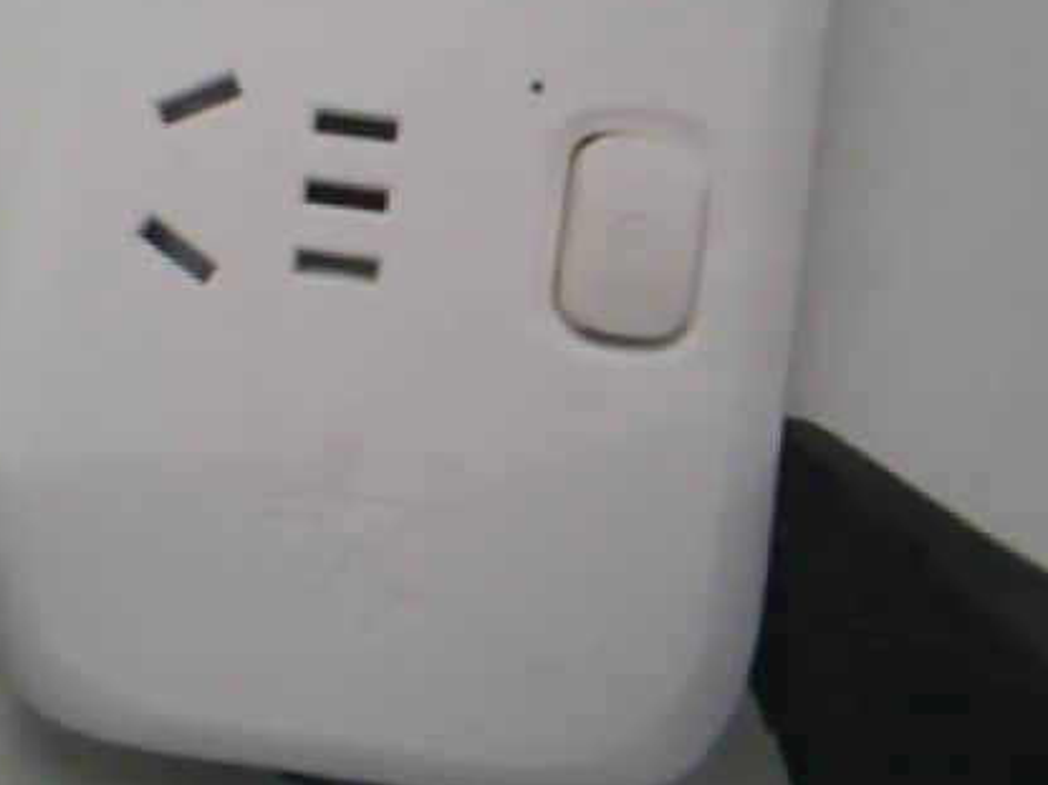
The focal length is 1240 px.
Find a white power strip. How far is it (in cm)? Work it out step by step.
Pixel: (382, 422)
Edge pixels: (35, 165), (797, 255)
Apparent span = sqrt((797 - 35)**2 + (255 - 165)**2) = 767 px
Physical span ~ 7.0 cm
Distance = focal length * physical span / apparent span = 1240 * 7.0 / 767 = 11.3 cm
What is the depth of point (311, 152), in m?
0.112
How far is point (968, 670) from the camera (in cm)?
8.9
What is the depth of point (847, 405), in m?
0.143
